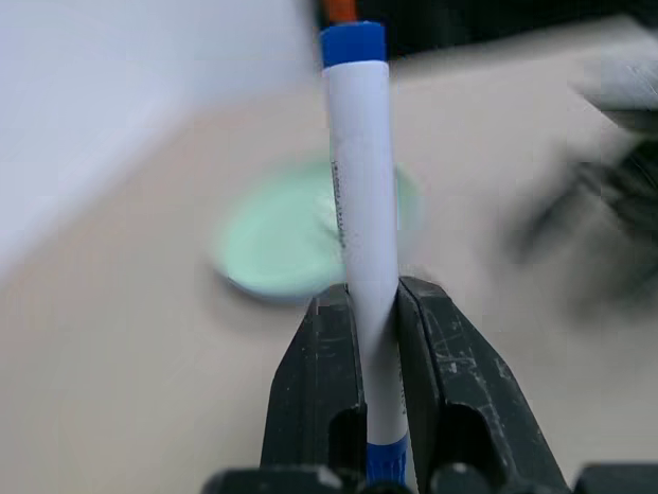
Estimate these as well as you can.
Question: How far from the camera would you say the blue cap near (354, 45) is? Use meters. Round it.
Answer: It's roughly 0.08 meters from the lens.

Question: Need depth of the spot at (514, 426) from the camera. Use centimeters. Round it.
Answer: Close to 6 centimeters.

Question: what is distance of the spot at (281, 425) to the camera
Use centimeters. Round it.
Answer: Estimated at 6 centimeters.

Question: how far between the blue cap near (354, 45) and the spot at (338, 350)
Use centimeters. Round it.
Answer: 6 centimeters or so.

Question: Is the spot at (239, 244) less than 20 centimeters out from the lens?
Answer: No

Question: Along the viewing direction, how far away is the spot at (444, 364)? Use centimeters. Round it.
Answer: Roughly 6 centimeters from the viewpoint.

